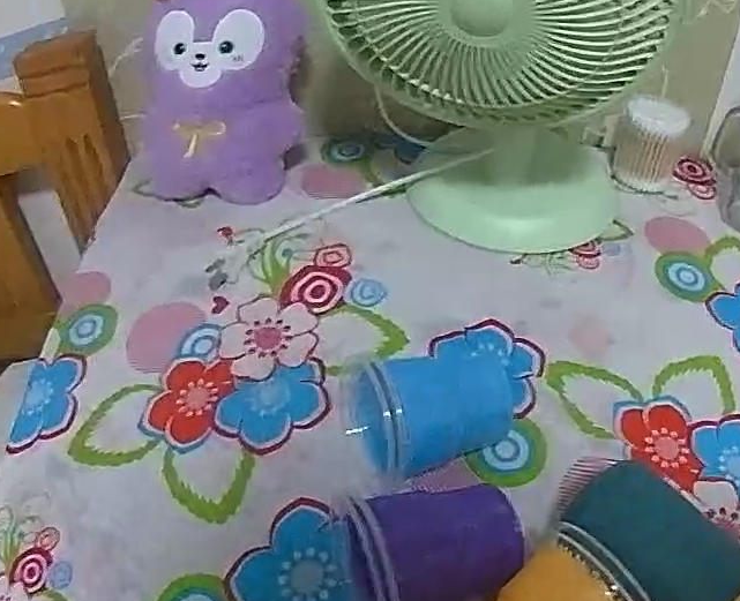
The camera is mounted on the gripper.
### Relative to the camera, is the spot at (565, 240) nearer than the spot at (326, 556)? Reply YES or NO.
NO

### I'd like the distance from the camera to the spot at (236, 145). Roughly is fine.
Roughly 22 in.

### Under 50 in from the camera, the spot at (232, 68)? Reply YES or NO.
YES

